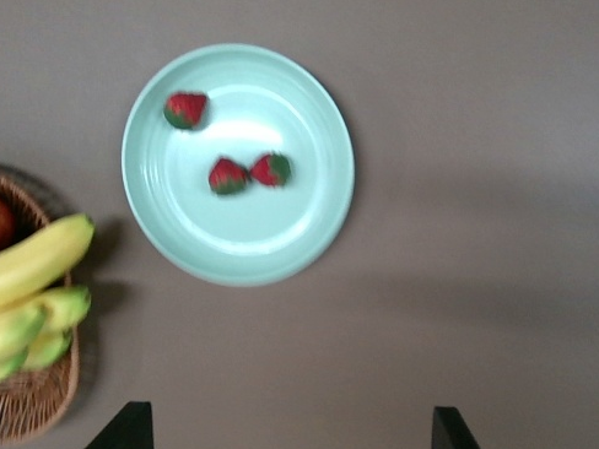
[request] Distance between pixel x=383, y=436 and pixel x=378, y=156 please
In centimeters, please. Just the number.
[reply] 27.4
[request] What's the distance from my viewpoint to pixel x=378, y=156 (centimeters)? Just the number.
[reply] 41.6
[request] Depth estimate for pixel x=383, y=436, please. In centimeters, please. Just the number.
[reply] 45.8
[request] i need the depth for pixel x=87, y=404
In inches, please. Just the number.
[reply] 19.4
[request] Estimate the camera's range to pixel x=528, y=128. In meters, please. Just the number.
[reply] 0.397
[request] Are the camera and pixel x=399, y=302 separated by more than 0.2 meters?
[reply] Yes.
